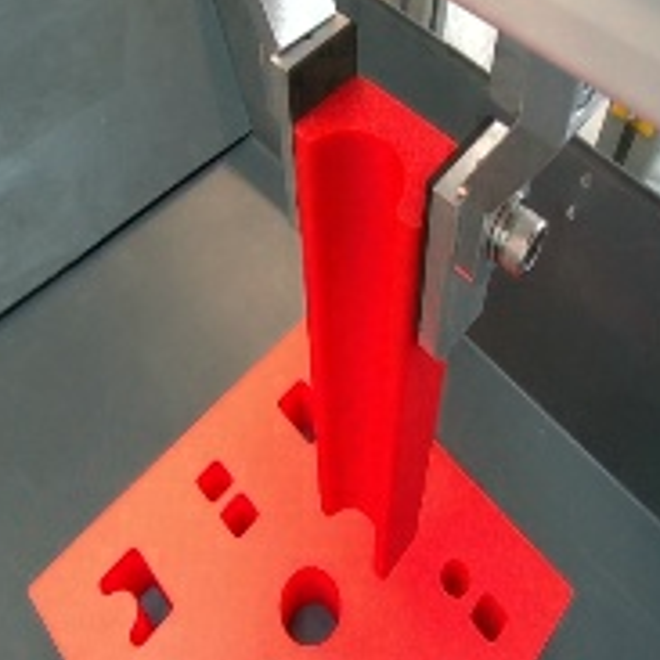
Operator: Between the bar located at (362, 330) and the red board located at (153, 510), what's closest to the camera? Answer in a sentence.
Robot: The bar is closer.
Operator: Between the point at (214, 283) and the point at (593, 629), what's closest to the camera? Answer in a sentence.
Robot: The point at (593, 629) is closer.
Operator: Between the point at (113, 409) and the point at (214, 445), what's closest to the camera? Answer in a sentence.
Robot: The point at (214, 445) is closer.
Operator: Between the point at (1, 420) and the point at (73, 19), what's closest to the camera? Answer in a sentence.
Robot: The point at (1, 420) is closer.
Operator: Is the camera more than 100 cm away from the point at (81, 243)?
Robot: No
